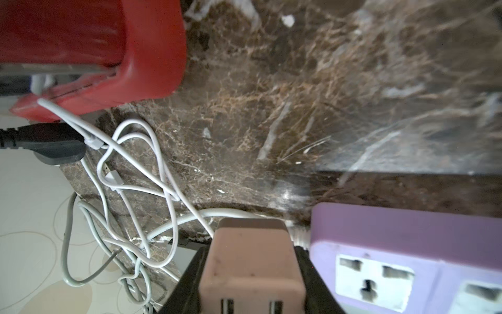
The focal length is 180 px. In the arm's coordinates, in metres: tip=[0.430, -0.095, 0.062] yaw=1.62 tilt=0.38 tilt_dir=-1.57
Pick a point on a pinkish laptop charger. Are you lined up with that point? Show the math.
Pinkish laptop charger: at (251, 266)
Going straight down, the gripper lands at: (272, 199)
Error right in the picture ≈ 0.008 m (measured in the arm's xy plane; from this camera angle, the point appears left of the landing spot)
Error up in the picture ≈ 0.019 m (measured in the arm's xy plane; from this camera angle, the point appears below the landing spot)
Picture right, in the arm's axes = (cos(yaw), sin(yaw)) = (cos(1.62), sin(1.62)) = (-0.049, 0.999)
Picture up, in the arm's axes = (-sin(yaw), cos(yaw)) = (-0.999, -0.049)
Move = error right × picture right + error up × picture up = 0.008 × (-0.049, 0.999) + 0.019 × (-0.999, -0.049) = (-0.019, 0.007) m
New position = tip + move = (0.430, -0.095) + (-0.019, 0.007) = (0.411, -0.088) m
Distance to move = √((-0.019)² + 0.007²) = 0.02025 m
Lined up (within 0.02 m)? 0.02025 ≥ 0.02, so no
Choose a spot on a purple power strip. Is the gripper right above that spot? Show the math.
Purple power strip: at (407, 231)
Going straight down, the gripper lands at: (272, 199)
Error right in the picture ≈ 0.074 m
Error up in the picture ≈ 0.017 m (measured in the arm's xy plane; from this camera angle, the point appears below the landing spot)
Picture right, in the arm's axes = (cos(yaw), sin(yaw)) = (cos(1.62), sin(1.62)) = (-0.049, 0.999)
Picture up, in the arm's axes = (-sin(yaw), cos(yaw)) = (-0.999, -0.049)
Move = error right × picture right + error up × picture up = 0.074 × (-0.049, 0.999) + 0.017 × (-0.999, -0.049) = (-0.021, 0.073) m
New position = tip + move = (0.430, -0.095) + (-0.021, 0.073) = (0.409, -0.022) m
Distance to move = √((-0.021)² + 0.073²) = 0.076 m
Lined up (within 0.02 m)? 0.076 ≥ 0.02, so no
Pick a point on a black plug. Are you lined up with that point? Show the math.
Black plug: at (54, 144)
Going straight down, the gripper lands at: (272, 199)
Error right in the picture ≈ -0.191 m
Error up in the picture ≈ 0.029 m
Picture right, in the arm's axes = (cos(yaw), sin(yaw)) = (cos(1.62), sin(1.62)) = (-0.049, 0.999)
Picture up, in the arm's axes = (-sin(yaw), cos(yaw)) = (-0.999, -0.049)
Move = error right × picture right + error up × picture up = -0.191 × (-0.049, 0.999) + 0.029 × (-0.999, -0.049) = (-0.020, -0.192) m
New position = tip + move = (0.430, -0.095) + (-0.020, -0.192) = (0.410, -0.287) m
Distance to move = √((-0.020)² + (-0.192)²) = 0.193 m
Lined up (within 0.02 m)? 0.193 ≥ 0.02, so no
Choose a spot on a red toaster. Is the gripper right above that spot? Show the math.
Red toaster: at (109, 40)
Going straight down, the gripper lands at: (272, 199)
Error right in the picture ≈ -0.062 m
Error up in the picture ≈ 0.096 m
Picture right, in the arm's axes = (cos(yaw), sin(yaw)) = (cos(1.62), sin(1.62)) = (-0.049, 0.999)
Picture up, in the arm's axes = (-sin(yaw), cos(yaw)) = (-0.999, -0.049)
Move = error right × picture right + error up × picture up = -0.062 × (-0.049, 0.999) + 0.096 × (-0.999, -0.049) = (-0.093, -0.067) m
New position = tip + move = (0.430, -0.095) + (-0.093, -0.067) = (0.337, -0.162) m
Distance to move = √((-0.093)² + (-0.067)²) = 0.115 m
Lined up (within 0.02 m)? 0.115 ≥ 0.02, so no
